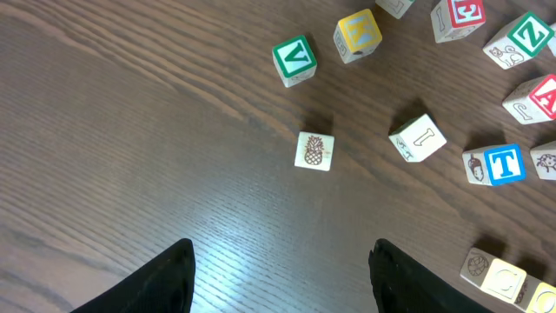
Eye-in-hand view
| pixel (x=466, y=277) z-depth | 0.253 metres. |
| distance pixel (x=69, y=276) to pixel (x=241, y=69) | 0.263 metres. |
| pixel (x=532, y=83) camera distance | 0.246 metres. |
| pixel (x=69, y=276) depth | 0.275 metres. |
